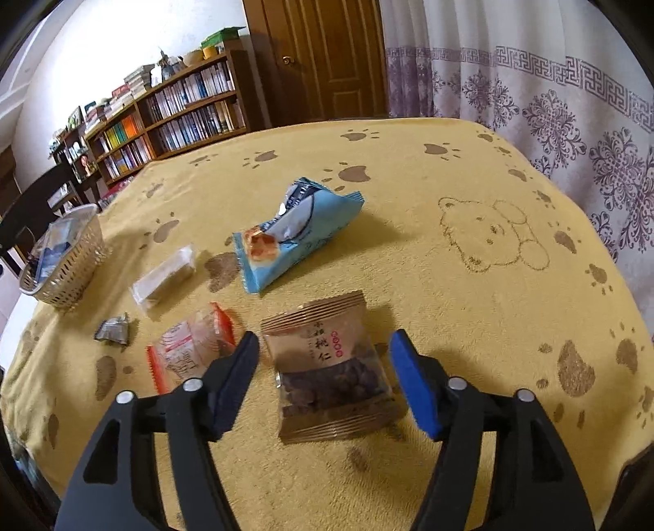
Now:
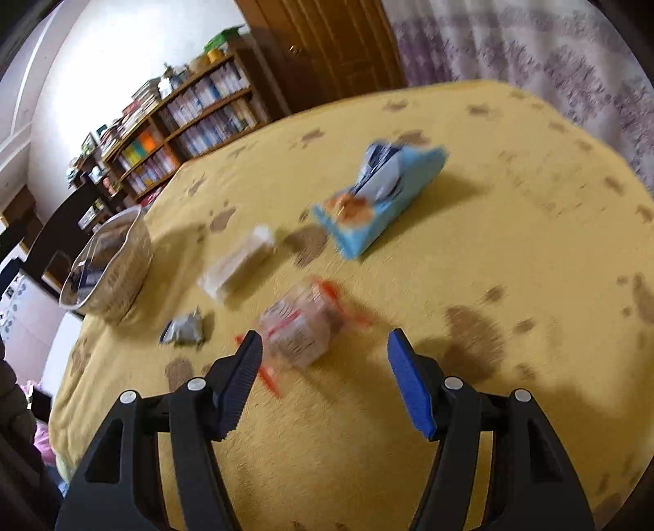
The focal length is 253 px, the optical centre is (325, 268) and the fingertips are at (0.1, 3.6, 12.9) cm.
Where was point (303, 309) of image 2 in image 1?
[194, 334]
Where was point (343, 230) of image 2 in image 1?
[250, 264]
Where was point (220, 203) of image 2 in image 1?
[168, 212]
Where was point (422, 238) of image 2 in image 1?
[323, 281]
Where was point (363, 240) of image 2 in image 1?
[264, 277]
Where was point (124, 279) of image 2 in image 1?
[73, 273]
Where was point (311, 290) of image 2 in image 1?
[212, 316]
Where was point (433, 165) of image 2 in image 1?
[347, 210]
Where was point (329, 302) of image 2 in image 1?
[222, 330]
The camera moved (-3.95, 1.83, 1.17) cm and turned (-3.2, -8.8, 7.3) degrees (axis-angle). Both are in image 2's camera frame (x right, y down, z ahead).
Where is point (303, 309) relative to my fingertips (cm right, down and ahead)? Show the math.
In image 1: (194, 334)
Lens distortion: too large to triangulate
Depth by eye ≈ 13.3 cm
Right of the camera = (x - centre x) · depth / focal length = (303 - 325) · 13.3 / 253 = -1.2 cm
Down from the camera = (y - centre y) · depth / focal length = (309 - 268) · 13.3 / 253 = 2.2 cm
Offset = (right, down, depth) - fingertips = (-1.2, 2.2, 13.3) - (0.1, 3.6, 12.9) = (-1.3, -1.4, 0.4) cm
Between the fingers? maybe
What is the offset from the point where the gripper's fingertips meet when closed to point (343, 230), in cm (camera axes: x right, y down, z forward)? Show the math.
In image 1: (250, 264)
Lens distortion: small
Without the rotation = (250, 264) rotated by (3.2, 8.8, -7.3) degrees = (290, 257)
Parallax in x = 290 - 343 = -53 px
Pixels from centre = 290 - 325 = -35 px
Depth = (focal length · move right - pixels from centre · move ahead) / parallax = (253 · (-3.95) - (-35) · 1.17) / (-53) = (-999.35 - (-40.95)) / (-53) = -958.4 / (-53) = 18.1 cm
Right of the camera = (x - centre x) · depth / focal length = (343 - 325) · 18.1 / 253 = 1.3 cm
Down from the camera = (y - centre y) · depth / focal length = (230 - 268) · 18.1 / 253 = -2.7 cm
Offset = (right, down, depth) - fingertips = (1.3, -2.7, 18.1) - (0.1, 3.6, 12.9) = (1.2, -6.3, 5.2) cm
Between the fingers? no
